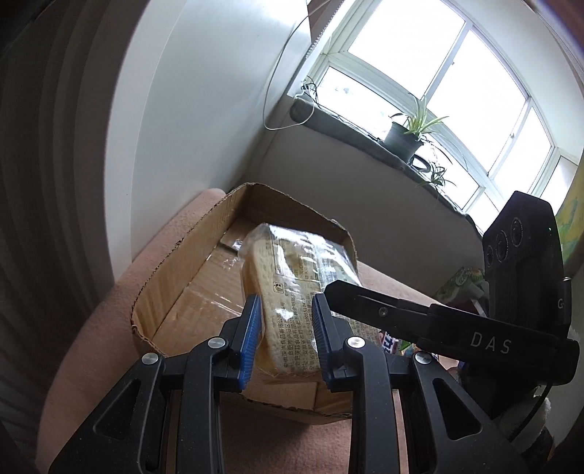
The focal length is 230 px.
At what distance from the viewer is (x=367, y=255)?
0.909 meters

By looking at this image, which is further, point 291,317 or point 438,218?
point 438,218

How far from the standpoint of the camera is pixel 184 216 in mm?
288

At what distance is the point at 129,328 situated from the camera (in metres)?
0.147

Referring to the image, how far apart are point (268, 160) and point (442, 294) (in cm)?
107.0

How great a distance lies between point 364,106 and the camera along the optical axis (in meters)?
1.213

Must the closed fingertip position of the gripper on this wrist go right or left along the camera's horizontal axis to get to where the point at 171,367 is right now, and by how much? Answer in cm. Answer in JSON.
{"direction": "left", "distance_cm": 4.3}

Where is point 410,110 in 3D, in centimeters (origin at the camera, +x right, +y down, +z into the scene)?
(81.9, -88.1, 114.4)

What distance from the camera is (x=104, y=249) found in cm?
13.9

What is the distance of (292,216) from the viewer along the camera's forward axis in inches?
12.84

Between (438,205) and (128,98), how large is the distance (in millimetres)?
953

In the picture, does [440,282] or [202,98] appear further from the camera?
[440,282]

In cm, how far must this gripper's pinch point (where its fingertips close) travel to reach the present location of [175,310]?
11.4

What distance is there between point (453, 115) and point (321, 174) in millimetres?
1344

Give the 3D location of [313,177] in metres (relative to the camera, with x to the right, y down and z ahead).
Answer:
(0.089, -0.224, 0.748)

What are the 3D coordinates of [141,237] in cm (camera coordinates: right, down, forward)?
(-16.0, -0.5, 20.9)

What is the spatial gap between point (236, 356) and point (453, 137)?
1829 mm

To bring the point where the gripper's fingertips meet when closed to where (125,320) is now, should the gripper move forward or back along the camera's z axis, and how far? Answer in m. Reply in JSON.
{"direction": "forward", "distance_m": 0.019}

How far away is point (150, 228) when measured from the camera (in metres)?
0.226

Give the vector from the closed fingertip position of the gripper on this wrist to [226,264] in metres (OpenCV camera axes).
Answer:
(-0.070, -0.009, 0.122)

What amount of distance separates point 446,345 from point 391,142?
2.756ft

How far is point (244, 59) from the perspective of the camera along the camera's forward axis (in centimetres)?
21.5

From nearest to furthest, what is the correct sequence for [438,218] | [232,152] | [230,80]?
[230,80], [232,152], [438,218]

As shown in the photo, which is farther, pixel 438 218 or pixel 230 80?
pixel 438 218

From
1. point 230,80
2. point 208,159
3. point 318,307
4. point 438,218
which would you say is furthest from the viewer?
point 438,218

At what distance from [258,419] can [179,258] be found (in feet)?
0.489

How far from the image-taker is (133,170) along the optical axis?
0.144 metres
